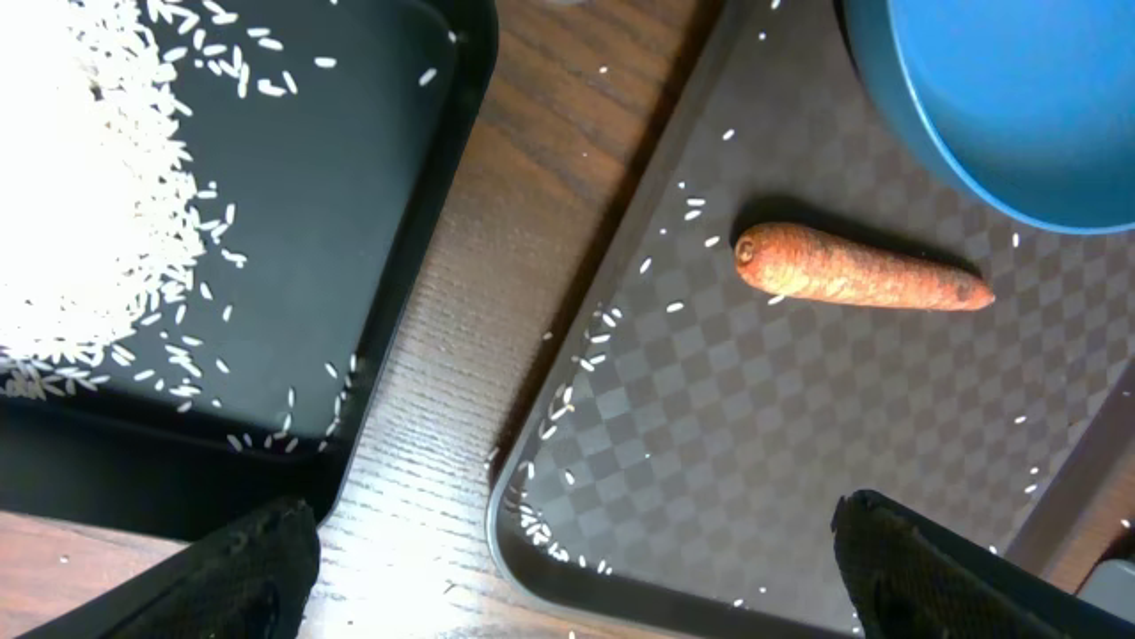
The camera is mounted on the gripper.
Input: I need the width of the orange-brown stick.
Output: 0.023 m
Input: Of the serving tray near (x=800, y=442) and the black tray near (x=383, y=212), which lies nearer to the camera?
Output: The black tray
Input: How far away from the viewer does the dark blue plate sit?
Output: 0.229 m
